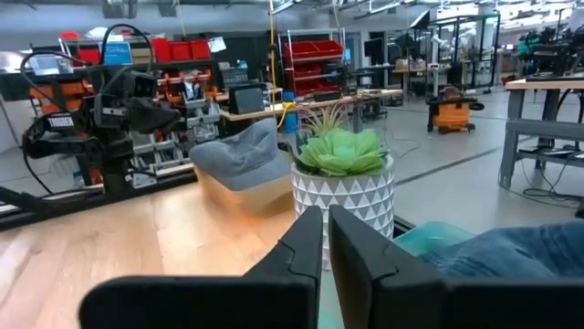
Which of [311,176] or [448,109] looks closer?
[311,176]

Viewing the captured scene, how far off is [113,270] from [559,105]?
10.350 ft

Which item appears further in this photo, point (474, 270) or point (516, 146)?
point (516, 146)

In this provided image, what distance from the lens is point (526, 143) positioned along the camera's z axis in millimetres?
2488

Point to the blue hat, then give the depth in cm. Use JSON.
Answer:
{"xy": [511, 251], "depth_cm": 18.2}

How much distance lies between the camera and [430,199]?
237.2 cm

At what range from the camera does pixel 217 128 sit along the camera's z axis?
2.405m

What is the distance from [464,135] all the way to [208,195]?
415.6 centimetres

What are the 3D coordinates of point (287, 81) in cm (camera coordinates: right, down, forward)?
(-10.1, -156.3, 542.6)

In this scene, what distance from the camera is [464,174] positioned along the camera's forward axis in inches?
109.07

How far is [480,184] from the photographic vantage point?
8.354ft

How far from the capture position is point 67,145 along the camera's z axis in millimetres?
664

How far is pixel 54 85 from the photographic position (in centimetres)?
217.2

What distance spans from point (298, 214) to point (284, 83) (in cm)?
530.5

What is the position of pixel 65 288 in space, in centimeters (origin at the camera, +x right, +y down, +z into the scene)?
(-30.9, 16.5, 39.3)

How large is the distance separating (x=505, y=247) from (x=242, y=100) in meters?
2.387

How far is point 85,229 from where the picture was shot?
55.2cm

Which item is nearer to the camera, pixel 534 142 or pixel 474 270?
pixel 474 270
